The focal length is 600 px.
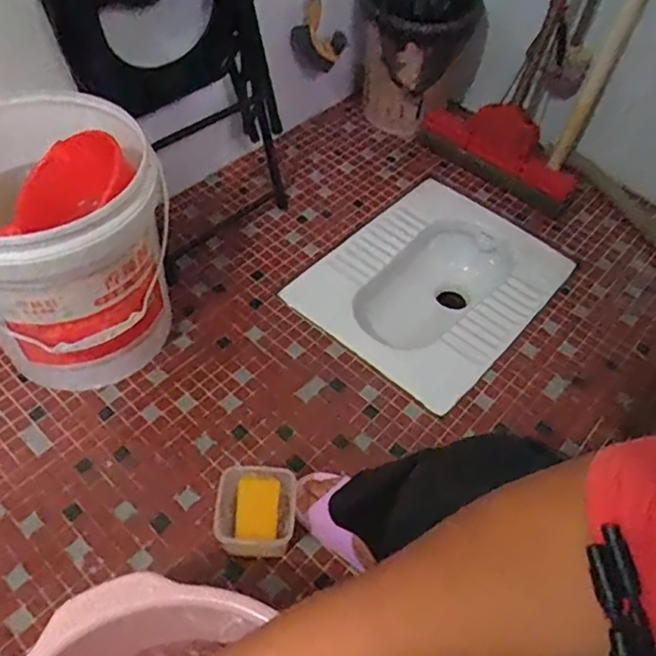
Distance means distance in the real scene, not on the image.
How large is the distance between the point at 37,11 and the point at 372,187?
69.0cm

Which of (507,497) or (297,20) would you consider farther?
(297,20)

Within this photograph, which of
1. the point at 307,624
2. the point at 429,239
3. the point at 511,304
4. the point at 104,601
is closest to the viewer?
the point at 307,624

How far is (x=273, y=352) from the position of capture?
1.023 m

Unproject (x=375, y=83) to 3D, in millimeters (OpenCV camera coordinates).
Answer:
(102, -528, 1290)

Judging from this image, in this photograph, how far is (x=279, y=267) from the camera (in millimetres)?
1158

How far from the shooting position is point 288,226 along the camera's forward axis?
120.0cm

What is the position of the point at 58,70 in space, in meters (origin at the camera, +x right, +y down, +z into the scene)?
(-0.383, -0.367, 0.849)

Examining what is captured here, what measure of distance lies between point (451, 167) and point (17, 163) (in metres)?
0.859

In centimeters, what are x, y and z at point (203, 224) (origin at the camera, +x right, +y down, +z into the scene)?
(-25.3, -21.0, 121.3)

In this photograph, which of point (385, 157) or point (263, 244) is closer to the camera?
point (263, 244)

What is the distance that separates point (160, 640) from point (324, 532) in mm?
249

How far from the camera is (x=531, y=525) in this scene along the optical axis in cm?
33.0

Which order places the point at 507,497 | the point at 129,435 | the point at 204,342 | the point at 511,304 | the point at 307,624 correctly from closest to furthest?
the point at 307,624 → the point at 507,497 → the point at 129,435 → the point at 204,342 → the point at 511,304

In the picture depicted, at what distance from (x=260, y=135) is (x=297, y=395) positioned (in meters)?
0.510

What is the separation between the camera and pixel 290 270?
1156mm

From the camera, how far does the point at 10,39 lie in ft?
2.621

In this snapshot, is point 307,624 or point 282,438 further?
point 282,438

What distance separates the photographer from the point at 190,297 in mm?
1045

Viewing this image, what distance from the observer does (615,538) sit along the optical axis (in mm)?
297

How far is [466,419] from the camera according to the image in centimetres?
97.9

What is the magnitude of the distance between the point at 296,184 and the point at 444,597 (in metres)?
1.039

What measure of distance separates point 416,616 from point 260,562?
54.5cm
